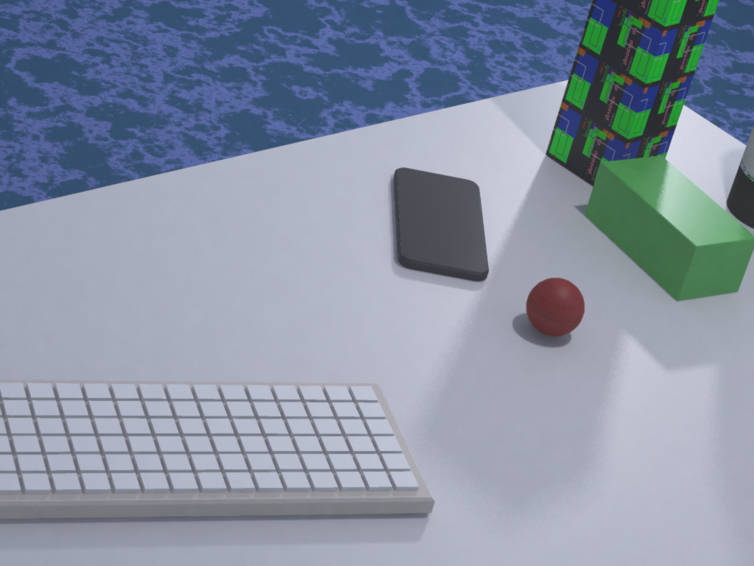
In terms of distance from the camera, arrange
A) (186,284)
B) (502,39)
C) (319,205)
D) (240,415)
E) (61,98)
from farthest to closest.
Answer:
(502,39)
(61,98)
(319,205)
(186,284)
(240,415)

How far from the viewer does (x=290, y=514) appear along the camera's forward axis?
1423mm

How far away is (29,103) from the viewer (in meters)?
3.21

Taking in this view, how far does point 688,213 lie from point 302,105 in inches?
65.74

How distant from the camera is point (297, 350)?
158.9 cm

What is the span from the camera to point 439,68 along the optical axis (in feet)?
11.89

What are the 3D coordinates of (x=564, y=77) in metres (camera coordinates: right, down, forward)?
(0.316, -0.346, 3.705)

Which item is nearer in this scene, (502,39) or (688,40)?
(688,40)

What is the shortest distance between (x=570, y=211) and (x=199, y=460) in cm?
54.4

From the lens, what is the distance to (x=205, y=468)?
1420mm

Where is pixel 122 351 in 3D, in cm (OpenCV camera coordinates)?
(-17.8, 4.8, 153.8)

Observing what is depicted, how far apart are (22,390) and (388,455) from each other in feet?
0.81

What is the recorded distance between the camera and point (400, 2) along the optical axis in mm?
3810

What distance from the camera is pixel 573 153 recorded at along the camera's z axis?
191.3 centimetres

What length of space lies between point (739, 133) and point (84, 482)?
2.46 meters

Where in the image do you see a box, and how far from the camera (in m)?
(670, 227), 1.769 m

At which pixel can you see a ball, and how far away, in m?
(555, 306), 1.656 m

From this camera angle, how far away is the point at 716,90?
3802mm

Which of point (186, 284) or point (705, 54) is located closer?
point (186, 284)
